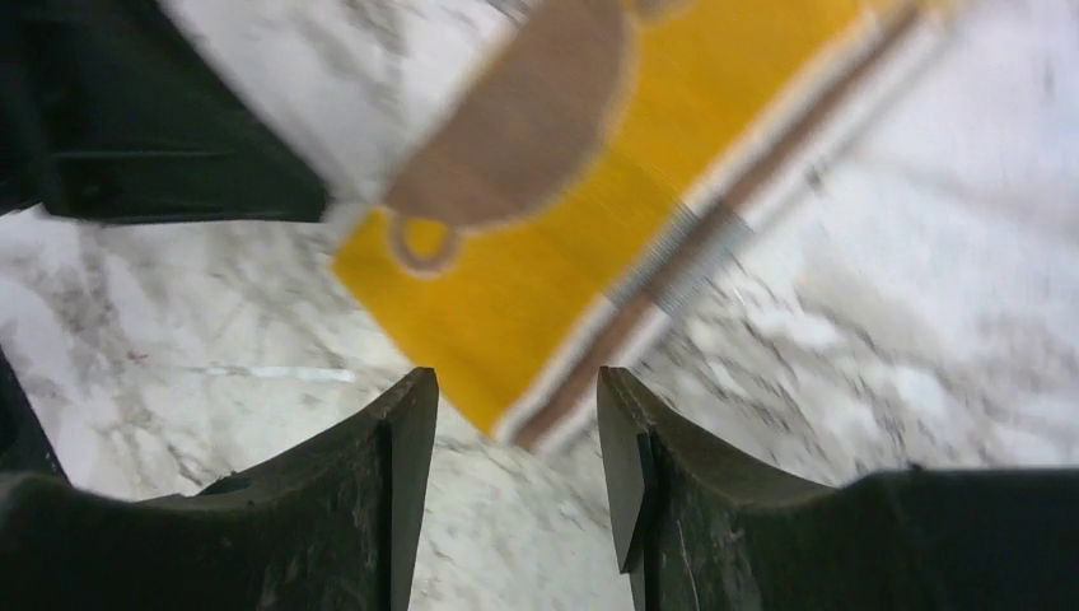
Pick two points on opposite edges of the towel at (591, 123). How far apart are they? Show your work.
Physical span ≈ 12.8 cm
Endpoints: (504, 47), (735, 248)
Apparent span = √((735 - 504)² + (248 - 47)²) = 306 px
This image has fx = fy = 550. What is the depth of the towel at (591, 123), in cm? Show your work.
Distance = focal length × physical span / apparent span = 550 × 12.8 / 306 = 23.0 cm
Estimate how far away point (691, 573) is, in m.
0.063
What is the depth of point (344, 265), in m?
0.260
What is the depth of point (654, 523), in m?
0.081
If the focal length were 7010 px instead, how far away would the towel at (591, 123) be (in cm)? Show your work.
Distance = focal length × physical span / apparent span = 7010 × 12.8 / 306 = 293.2 cm
